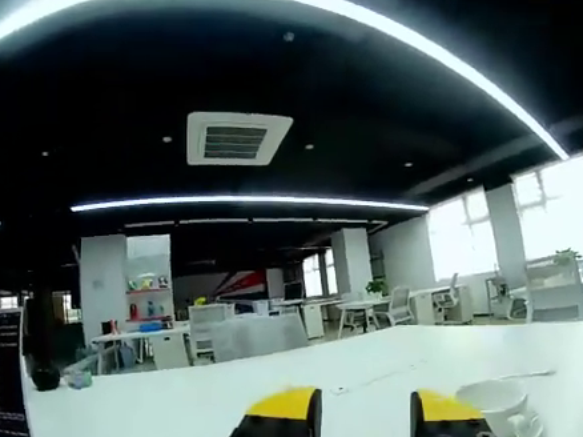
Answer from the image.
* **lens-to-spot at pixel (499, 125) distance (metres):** 2.68
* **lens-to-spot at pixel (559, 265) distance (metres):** 1.23
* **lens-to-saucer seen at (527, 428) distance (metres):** 0.16
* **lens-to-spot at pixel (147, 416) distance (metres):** 0.46
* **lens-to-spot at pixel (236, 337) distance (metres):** 1.16
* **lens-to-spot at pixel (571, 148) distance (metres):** 2.66
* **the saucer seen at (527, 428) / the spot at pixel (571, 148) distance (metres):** 4.92
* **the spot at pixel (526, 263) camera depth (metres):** 1.50
